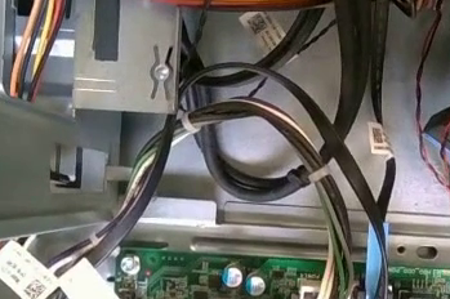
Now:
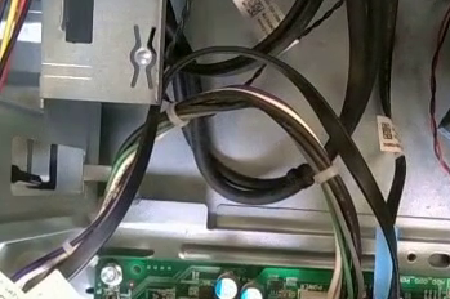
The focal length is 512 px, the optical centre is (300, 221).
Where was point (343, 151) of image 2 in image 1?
[337, 154]
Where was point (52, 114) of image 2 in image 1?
[82, 122]
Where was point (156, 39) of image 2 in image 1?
[173, 57]
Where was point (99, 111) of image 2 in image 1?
[120, 118]
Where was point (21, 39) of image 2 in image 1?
[52, 54]
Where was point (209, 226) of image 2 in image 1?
[218, 221]
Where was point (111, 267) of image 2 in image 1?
[130, 257]
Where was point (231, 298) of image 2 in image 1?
[237, 285]
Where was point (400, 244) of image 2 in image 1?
[390, 237]
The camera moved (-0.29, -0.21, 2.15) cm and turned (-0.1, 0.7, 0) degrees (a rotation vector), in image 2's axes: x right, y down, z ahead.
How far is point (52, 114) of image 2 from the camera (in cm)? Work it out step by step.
Match in image 1: (82, 122)
Lens distortion: small
Without the rotation = (82, 122) rotated by (0.1, -0.7, 0) degrees = (74, 121)
Disparity in x = 74 − 52 = 22 px
Pixels from centre = 74 − 300 = -226 px
Depth = (focal length × move right − pixels from centre × move ahead) ÷ disparity = (512 × (-0.29) − (-226) × 2.15) ÷ 22 = (-148.48 − (-485.9)) ÷ 22 = 337.42 ÷ 22 = 15.3 cm
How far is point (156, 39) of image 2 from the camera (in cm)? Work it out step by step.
Match in image 1: (173, 57)
Lens distortion: small
Without the rotation = (173, 57) rotated by (0.1, -0.7, 0) degrees = (166, 56)
Disparity in y = 56 − 39 = 17 px
Pixels from centre = 56 − 221 = -165 px
Depth = (focal length × move down − pixels from centre × move ahead) ÷ disparity = (512 × (-0.21) − (-165) × 2.15) ÷ 17 = (-107.52 − (-354.75)) ÷ 17 = 247.23 ÷ 17 = 14.5 cm
